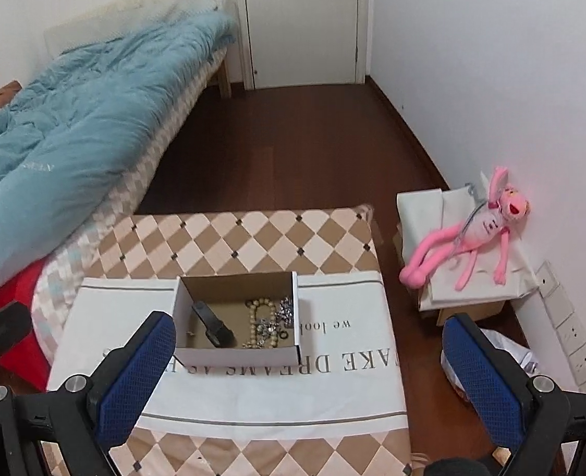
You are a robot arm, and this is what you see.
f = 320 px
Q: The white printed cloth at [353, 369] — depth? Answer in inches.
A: Roughly 16.8 in.
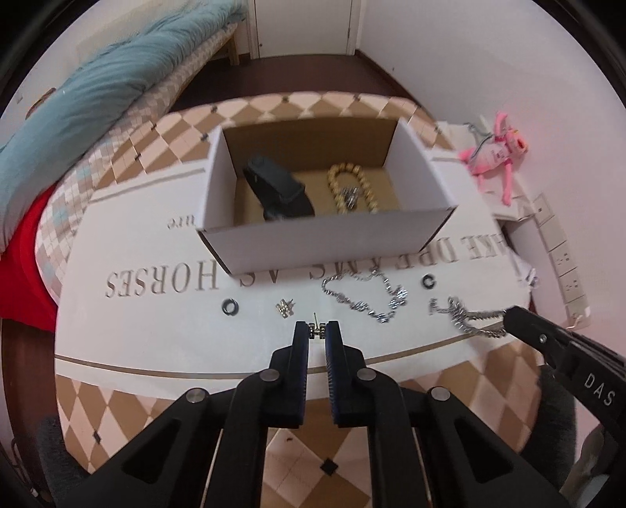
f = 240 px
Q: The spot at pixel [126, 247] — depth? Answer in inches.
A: Roughly 8.2 in.
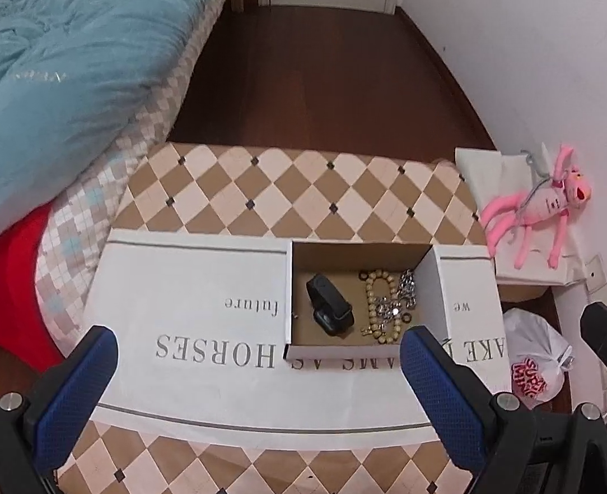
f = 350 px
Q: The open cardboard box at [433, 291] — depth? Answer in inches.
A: Roughly 15.4 in.
